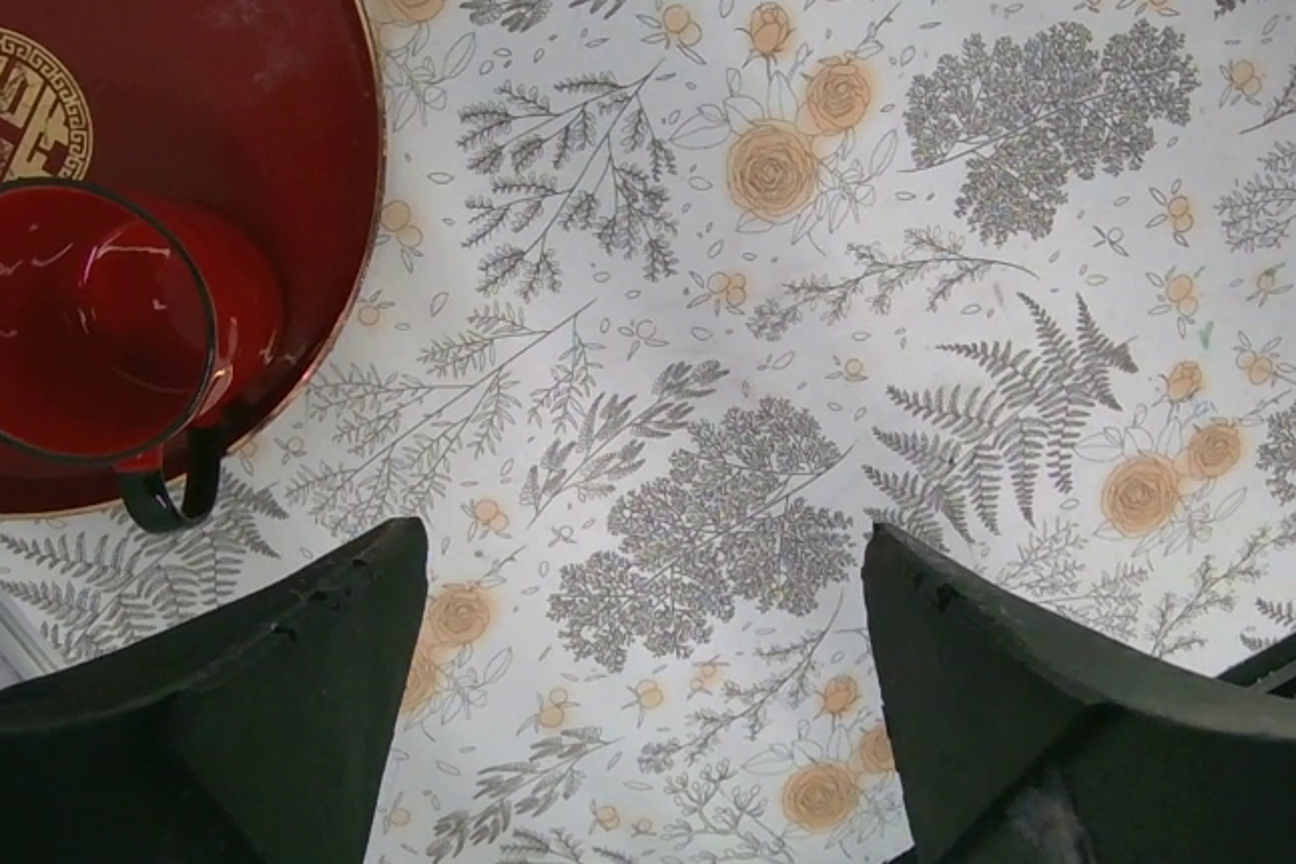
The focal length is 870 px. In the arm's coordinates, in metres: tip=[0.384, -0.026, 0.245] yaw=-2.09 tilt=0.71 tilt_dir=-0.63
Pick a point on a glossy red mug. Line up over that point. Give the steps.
Glossy red mug: at (79, 325)
Going straight down, the gripper lands at: (596, 385)
Error right in the image ≈ -0.198 m
Error up in the image ≈ 0.028 m
Image right, in the arm's axes = (cos(yaw), sin(yaw)) = (cos(-2.09), sin(-2.09)) = (-0.496, -0.868)
Image up, in the arm's axes = (-sin(yaw), cos(yaw)) = (0.868, -0.496)
Move = error right * image right + error up * image up = -0.198 * (-0.496, -0.868) + 0.028 * (0.868, -0.496) = (0.123, 0.158) m
Target = tip + move = (0.384, -0.026) + (0.123, 0.158) = (0.507, 0.132) m
Length of the move = sqrt(0.123^2 + 0.158^2) = 0.200 m
Lined up before the move (within 0.02 m)? 0.200 >= 0.02, so no
